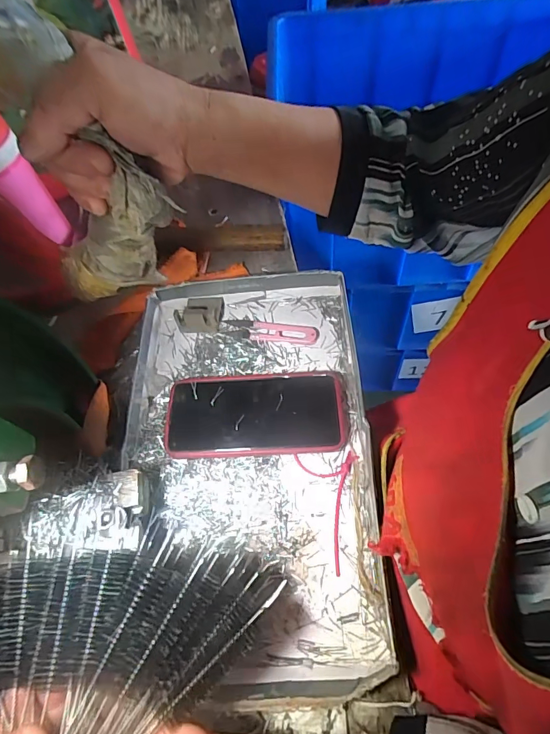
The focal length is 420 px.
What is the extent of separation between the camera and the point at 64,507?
30.3 cm

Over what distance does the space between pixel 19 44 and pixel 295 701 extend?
0.394 m

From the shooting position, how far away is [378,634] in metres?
0.305

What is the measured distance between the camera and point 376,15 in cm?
70.6

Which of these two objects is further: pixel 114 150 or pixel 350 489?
pixel 350 489

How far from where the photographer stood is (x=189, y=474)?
0.369 metres

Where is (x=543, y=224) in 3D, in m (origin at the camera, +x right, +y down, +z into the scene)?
(0.126, -0.067, 0.193)

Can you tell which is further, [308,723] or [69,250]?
[69,250]

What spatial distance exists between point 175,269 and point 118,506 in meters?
0.270

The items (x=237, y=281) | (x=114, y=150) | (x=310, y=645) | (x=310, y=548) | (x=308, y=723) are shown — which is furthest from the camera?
(x=237, y=281)

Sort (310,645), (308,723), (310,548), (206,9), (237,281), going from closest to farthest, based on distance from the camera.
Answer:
(308,723) → (310,645) → (310,548) → (237,281) → (206,9)

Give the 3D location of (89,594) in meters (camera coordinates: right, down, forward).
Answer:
(-0.116, 0.143, 0.266)

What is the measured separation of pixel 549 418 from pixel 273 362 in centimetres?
28.1

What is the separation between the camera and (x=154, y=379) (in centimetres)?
43.2

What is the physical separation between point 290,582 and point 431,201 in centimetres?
30.5

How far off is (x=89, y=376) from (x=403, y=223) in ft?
0.981

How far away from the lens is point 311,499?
1.175ft

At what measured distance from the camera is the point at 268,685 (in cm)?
28.4

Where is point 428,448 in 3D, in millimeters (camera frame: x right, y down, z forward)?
(101, 54, 274)

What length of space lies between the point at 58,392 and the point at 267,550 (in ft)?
0.723

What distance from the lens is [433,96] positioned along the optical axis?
0.845 metres

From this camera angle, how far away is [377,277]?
67.0 centimetres
